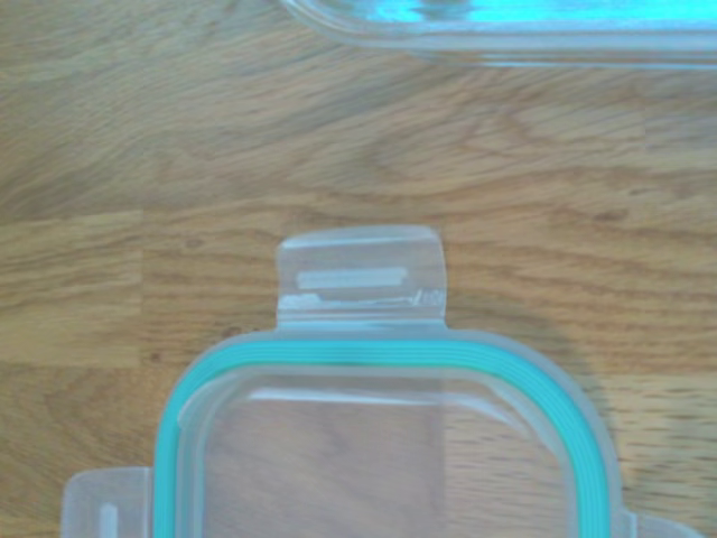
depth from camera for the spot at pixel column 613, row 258 Depth: 15.8 cm.
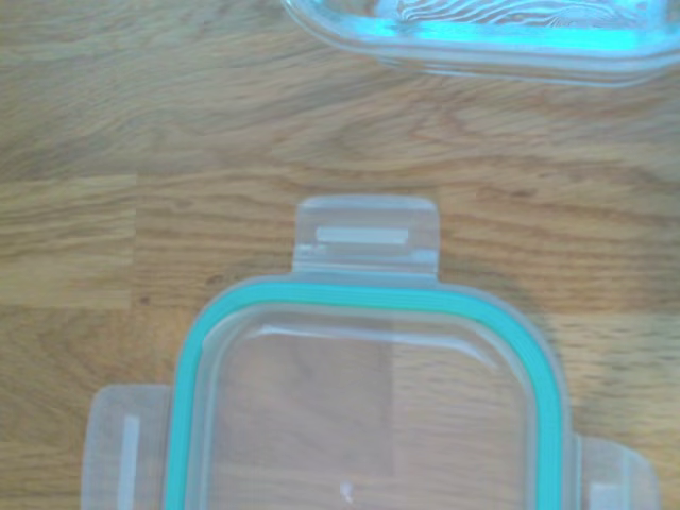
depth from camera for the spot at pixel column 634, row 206 Depth: 18.8 cm.
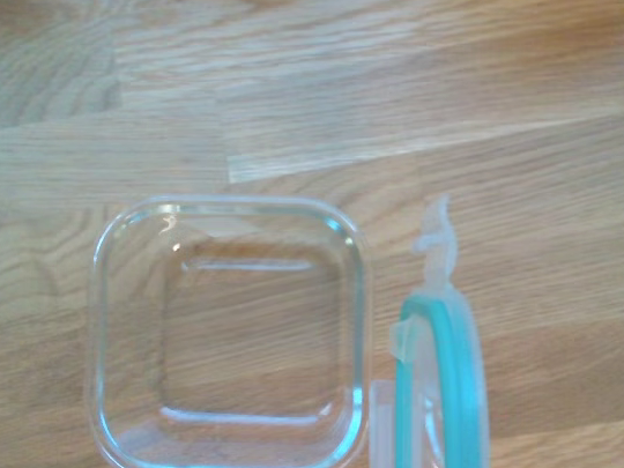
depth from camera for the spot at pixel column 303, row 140 Depth: 37.2 cm.
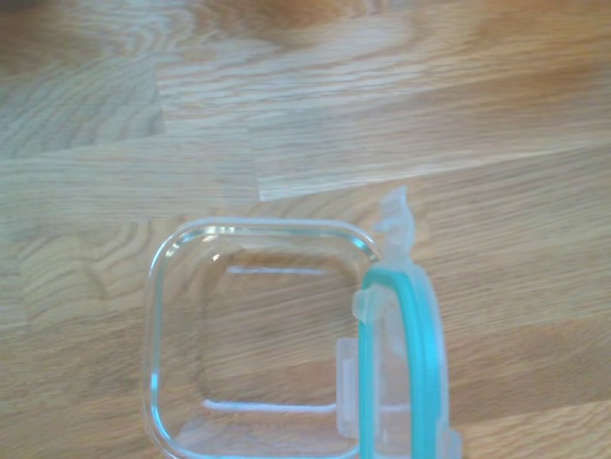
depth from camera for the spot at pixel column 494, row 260 Depth: 35.1 cm.
